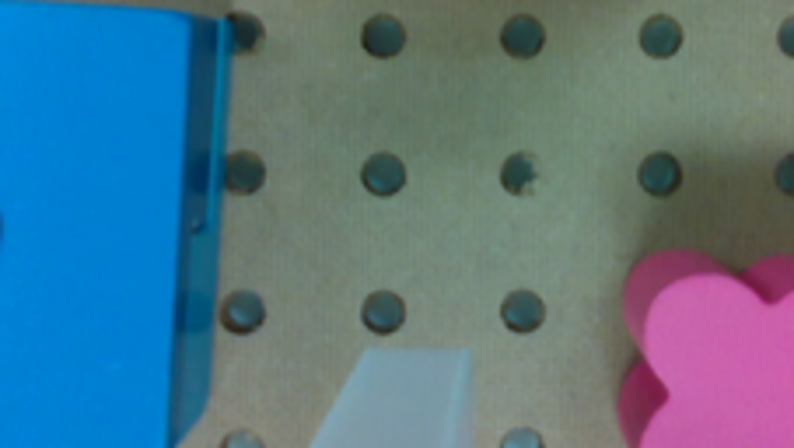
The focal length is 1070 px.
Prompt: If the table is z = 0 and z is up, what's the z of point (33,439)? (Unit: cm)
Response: 3.1 cm.

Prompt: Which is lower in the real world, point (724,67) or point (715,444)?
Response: Point (724,67).

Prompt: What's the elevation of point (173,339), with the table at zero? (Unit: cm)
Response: 2.9 cm.

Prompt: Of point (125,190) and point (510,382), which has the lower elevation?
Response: Point (510,382).

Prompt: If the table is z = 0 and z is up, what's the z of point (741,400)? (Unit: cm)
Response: 2.7 cm.

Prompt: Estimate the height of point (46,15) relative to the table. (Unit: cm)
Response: 3.1 cm.

